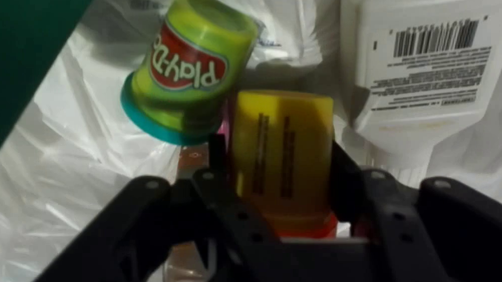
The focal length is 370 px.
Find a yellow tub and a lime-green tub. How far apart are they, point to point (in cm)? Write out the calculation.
Yellow tub: at (282, 134), depth ≈ 13.9 cm
Lime-green tub: at (195, 64), depth ≈ 14.4 cm
Difference in the image plane ≈ 4.3 cm
Depth difference = 14.4 - 13.9 = 0.5 cm
Total distance = sqrt(difference in the image plane^2 + depth difference^2) = sqrt(4.3^2 + 0.5^2) = 4.3 cm
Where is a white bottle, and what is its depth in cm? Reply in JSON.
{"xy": [428, 59], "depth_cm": 14.3}
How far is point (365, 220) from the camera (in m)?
0.10
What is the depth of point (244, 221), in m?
0.09
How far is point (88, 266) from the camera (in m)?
0.08
